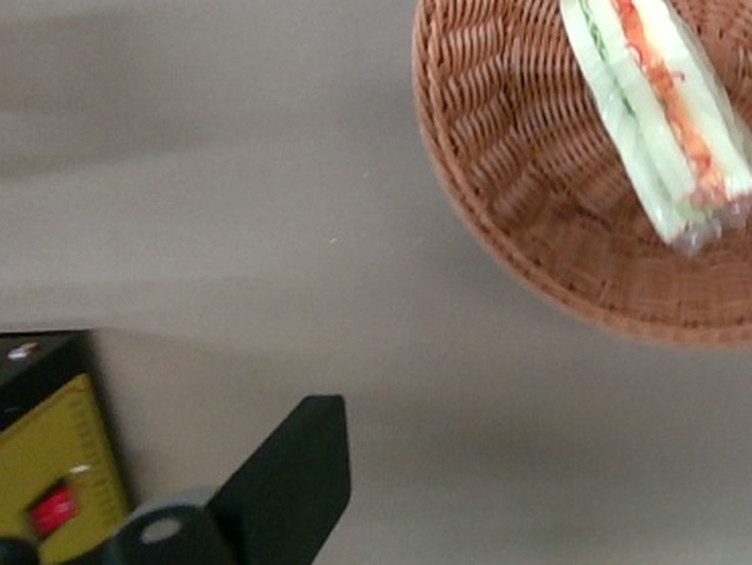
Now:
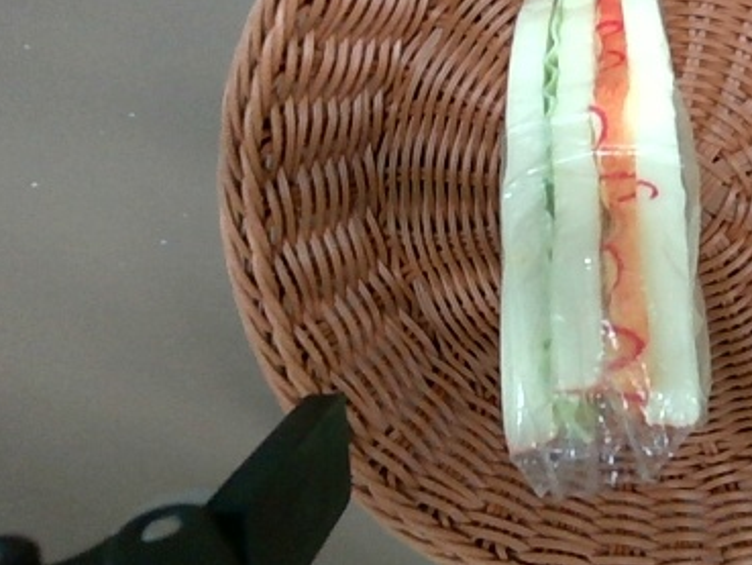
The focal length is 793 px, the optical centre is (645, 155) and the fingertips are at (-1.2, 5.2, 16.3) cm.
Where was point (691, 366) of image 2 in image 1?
[741, 159]
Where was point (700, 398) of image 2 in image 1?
out of view
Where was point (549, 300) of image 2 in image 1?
[651, 160]
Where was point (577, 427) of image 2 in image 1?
[694, 215]
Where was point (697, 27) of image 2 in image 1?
out of view
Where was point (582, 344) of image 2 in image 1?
[678, 174]
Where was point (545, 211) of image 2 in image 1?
[627, 114]
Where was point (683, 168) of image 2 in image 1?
[694, 56]
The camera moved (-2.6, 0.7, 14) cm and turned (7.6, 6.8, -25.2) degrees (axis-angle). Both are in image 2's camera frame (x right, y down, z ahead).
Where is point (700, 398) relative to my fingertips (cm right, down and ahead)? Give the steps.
Match in image 1: out of view, so can't triangulate
Depth by eye ~ 18.7 cm
Right of the camera = (x - centre x) * depth / focal length = (700 - 645) * 18.7 / 793 = 1.3 cm
Down from the camera = (y - centre y) * depth / focal length = (398 - 155) * 18.7 / 793 = 5.7 cm
Offset = (right, down, depth) - fingertips = (1.3, 5.7, 18.7) - (-1.2, 5.2, 16.3) = (2.5, 0.5, 2.4) cm
Is that point where the fingertips would close? no
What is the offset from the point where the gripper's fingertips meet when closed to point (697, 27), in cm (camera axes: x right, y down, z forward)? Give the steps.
Match in image 1: out of view, so can't triangulate
Depth by eye ~ 27.9 cm
Right of the camera = (x - centre x) * depth / focal length = (697 - 645) * 27.9 / 793 = 1.8 cm
Down from the camera = (y - centre y) * depth / focal length = (27 - 155) * 27.9 / 793 = -4.5 cm
Offset = (right, down, depth) - fingertips = (1.8, -4.5, 27.9) - (-1.2, 5.2, 16.3) = (3.0, -9.7, 11.6) cm
Is that point where the fingertips would close? no
